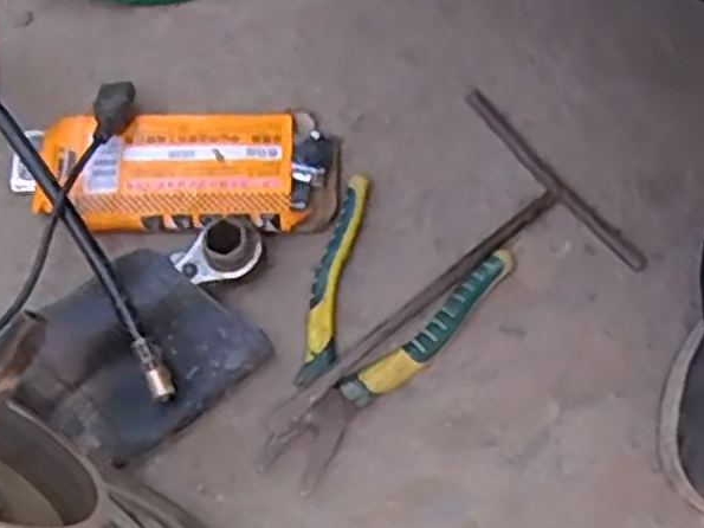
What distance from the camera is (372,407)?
0.538m

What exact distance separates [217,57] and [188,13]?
0.039m

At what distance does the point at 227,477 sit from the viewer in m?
0.523

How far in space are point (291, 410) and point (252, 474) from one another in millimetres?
45

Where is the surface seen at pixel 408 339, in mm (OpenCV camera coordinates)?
(34, 45, 544)

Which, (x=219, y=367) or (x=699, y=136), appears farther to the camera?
(x=699, y=136)

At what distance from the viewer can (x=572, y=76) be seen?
24.76 inches

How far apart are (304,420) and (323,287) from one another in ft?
0.266

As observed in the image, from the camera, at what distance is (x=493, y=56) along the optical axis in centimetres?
62.8

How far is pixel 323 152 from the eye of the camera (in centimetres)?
58.5

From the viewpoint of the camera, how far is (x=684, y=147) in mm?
603

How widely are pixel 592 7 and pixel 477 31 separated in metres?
0.084

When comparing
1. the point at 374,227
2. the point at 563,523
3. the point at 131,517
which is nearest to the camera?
the point at 131,517

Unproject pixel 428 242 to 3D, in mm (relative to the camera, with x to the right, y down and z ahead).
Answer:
(49, -14, 580)

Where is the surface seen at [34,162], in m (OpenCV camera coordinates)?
(-0.196, -0.063, 0.558)

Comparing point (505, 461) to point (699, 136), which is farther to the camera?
point (699, 136)

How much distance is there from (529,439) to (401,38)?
28.4 cm

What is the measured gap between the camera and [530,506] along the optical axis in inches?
20.46

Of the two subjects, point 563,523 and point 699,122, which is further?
point 699,122

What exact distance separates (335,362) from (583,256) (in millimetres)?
172

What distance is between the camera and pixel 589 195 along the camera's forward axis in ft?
1.931

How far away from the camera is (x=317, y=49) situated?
62.7 centimetres

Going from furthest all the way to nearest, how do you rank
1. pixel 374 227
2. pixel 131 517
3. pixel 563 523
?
1. pixel 374 227
2. pixel 563 523
3. pixel 131 517
